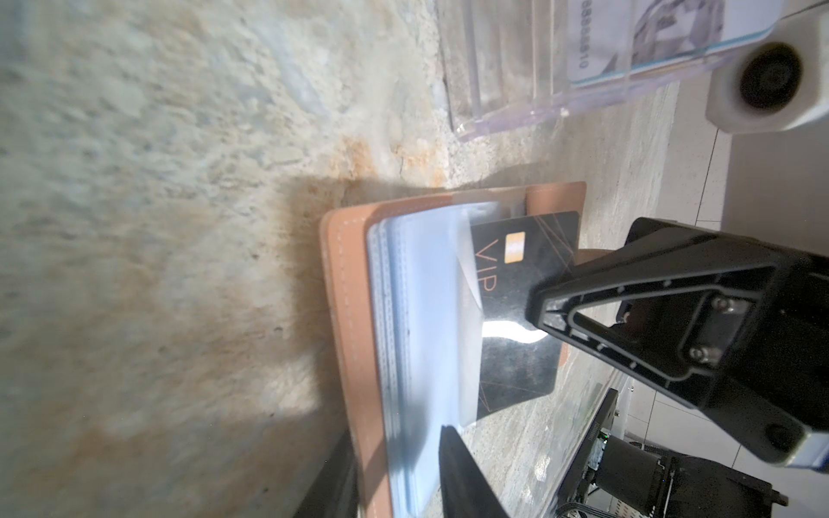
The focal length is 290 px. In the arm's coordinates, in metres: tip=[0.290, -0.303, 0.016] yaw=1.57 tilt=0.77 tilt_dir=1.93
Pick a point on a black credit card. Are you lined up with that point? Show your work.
Black credit card: pixel (516, 269)
Going straight down, the gripper lands at: (398, 440)
Error right in the image ~ 0.054 m
Error up in the image ~ 0.047 m
Image right, in the arm's axes = (cos(yaw), sin(yaw)) = (cos(1.57), sin(1.57)) = (0.001, 1.000)
Image up, in the arm's axes = (-sin(yaw), cos(yaw)) = (-1.000, 0.001)
Move = error right * image right + error up * image up = 0.054 * (0.001, 1.000) + 0.047 * (-1.000, 0.001) = (-0.047, 0.054) m
Goal = tip + move = (0.290, -0.303) + (-0.047, 0.054) = (0.243, -0.249) m
Length of the move = sqrt((-0.047)**2 + 0.054**2) = 0.072 m
Lined up (within 0.02 m)? 0.072 >= 0.02, so no
